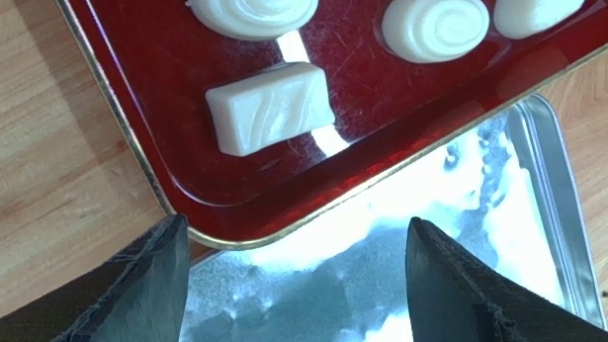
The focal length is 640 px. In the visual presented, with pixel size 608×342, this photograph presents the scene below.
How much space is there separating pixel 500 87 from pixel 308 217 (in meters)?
0.088

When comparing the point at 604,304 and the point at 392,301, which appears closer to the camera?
the point at 392,301

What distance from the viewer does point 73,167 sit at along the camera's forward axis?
189 mm

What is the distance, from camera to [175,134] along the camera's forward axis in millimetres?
197

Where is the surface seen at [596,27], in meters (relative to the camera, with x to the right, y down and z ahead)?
(0.114, -0.056, 0.249)

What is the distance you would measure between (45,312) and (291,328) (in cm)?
15.0

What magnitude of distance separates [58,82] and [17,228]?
44 millimetres

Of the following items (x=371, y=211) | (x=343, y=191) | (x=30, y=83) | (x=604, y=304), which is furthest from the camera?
(x=604, y=304)

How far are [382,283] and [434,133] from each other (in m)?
0.062

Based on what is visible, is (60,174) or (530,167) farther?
(530,167)

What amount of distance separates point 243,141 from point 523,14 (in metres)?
0.115

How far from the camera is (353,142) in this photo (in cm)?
22.4

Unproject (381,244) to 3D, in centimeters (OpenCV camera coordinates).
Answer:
(2.9, 2.7, 24.0)

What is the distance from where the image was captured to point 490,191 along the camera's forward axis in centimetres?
25.7

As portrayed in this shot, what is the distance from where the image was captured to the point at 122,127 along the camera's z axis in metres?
0.173

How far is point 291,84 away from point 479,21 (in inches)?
2.96

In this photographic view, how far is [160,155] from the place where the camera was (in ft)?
0.636

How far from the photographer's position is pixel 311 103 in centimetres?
19.8

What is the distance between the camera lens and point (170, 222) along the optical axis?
0.452 ft

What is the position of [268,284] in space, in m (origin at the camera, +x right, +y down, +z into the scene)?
(-0.012, 0.039, 0.224)

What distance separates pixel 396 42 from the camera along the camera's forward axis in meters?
0.217

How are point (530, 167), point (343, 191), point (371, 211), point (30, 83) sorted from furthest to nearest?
point (530, 167), point (371, 211), point (343, 191), point (30, 83)

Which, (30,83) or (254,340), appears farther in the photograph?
(254,340)
